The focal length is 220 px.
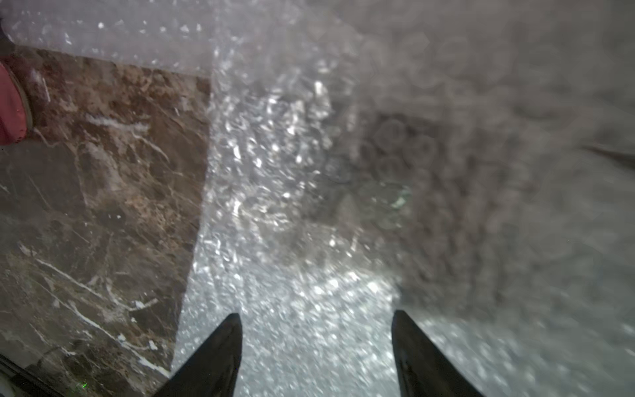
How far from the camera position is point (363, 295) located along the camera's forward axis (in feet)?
0.36

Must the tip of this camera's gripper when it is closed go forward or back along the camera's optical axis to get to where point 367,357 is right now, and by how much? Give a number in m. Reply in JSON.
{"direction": "forward", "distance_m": 0.025}

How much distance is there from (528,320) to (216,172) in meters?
0.15

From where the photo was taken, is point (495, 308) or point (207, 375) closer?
point (207, 375)

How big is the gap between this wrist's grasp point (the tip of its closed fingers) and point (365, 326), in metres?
0.03

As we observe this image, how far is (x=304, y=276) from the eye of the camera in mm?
117

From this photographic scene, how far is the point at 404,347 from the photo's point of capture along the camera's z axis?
81mm

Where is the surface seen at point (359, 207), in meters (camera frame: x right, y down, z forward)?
(0.019, 0.004, 0.097)

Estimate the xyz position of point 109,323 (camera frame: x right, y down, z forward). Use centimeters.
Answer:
(-18.3, 10.4, 19.6)

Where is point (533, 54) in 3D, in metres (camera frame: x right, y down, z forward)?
(0.065, -0.040, 0.066)

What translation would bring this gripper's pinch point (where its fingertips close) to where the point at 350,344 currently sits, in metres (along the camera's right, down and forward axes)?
(0.018, 0.024, 0.026)

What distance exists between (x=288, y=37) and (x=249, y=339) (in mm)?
159

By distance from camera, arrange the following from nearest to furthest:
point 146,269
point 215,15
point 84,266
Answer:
point 215,15 < point 146,269 < point 84,266

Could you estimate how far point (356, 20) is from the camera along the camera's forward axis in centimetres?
7.6

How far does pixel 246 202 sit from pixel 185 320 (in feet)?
0.36

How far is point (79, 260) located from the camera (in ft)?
0.59

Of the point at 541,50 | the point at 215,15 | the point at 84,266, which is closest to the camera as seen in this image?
the point at 541,50

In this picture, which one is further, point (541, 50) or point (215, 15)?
point (215, 15)

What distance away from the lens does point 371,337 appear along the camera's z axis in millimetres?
116

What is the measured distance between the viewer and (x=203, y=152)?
0.11 m

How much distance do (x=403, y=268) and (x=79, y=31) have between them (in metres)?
0.19

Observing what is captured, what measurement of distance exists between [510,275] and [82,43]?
225mm

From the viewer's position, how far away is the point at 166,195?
0.425 feet

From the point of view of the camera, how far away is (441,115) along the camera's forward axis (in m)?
0.08

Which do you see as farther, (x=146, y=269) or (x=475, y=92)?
(x=146, y=269)

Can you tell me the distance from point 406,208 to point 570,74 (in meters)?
0.06

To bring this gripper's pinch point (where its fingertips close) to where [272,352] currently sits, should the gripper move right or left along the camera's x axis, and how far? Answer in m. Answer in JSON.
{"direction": "left", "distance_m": 0.029}
